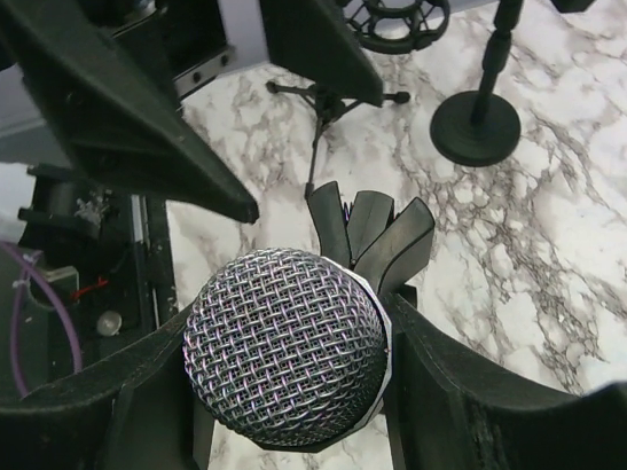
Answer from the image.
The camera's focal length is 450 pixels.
What's the camera depth reading for point column 101, row 124?
About 174mm from the camera.
From the camera, how far is point column 520, row 221?
I'd say 508mm.
i need the depth for point column 31, row 352
I'd say 519mm.
From the camera, how far is point column 476, row 165?
I'd estimate 544mm.
Say the depth of point column 418, row 336.
About 100mm.
Okay, point column 41, row 308 versus point column 148, row 148: which one's closer to the camera?
It looks like point column 148, row 148 is nearer.
